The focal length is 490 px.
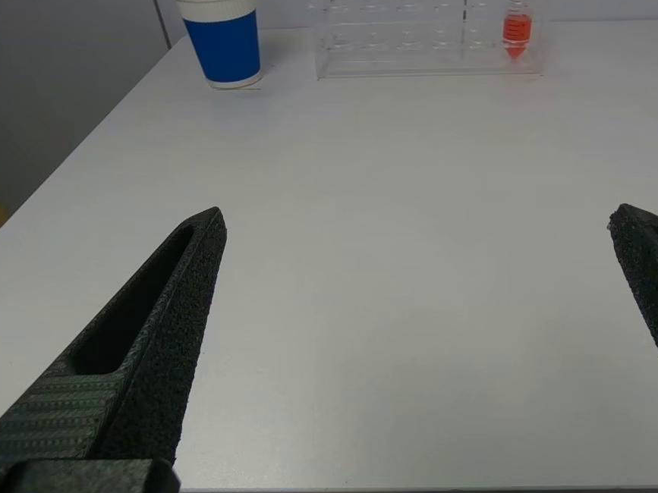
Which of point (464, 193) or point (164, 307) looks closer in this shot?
point (164, 307)

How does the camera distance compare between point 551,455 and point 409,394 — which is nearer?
point 551,455

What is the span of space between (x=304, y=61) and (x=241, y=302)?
36.5cm

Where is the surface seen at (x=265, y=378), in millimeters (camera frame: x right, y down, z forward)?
(-31, 66, 253)

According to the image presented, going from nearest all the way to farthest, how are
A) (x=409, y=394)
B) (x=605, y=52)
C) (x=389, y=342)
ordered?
1. (x=409, y=394)
2. (x=389, y=342)
3. (x=605, y=52)

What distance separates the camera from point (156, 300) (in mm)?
93

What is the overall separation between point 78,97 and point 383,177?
0.650 m

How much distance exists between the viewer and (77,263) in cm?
33.6

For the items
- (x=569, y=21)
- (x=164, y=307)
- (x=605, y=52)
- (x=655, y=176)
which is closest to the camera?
(x=164, y=307)

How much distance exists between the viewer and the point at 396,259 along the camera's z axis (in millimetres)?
305

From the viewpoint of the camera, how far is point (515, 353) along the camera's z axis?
24.4 cm

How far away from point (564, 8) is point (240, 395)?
62.2 centimetres

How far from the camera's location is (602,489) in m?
0.192

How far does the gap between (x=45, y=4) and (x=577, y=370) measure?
2.630ft

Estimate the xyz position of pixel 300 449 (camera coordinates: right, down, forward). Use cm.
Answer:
(-1.2, 9.1, 22.4)

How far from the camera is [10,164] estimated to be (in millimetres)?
946

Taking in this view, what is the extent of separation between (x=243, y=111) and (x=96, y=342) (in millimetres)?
422

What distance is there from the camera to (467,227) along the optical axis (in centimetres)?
32.0

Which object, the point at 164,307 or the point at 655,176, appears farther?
the point at 655,176

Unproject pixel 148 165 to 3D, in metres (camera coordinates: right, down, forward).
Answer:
(-0.146, -0.067, 0.418)

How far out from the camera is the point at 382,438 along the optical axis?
0.726 ft

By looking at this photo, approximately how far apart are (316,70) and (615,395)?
1.387 ft

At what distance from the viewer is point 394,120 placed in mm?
439
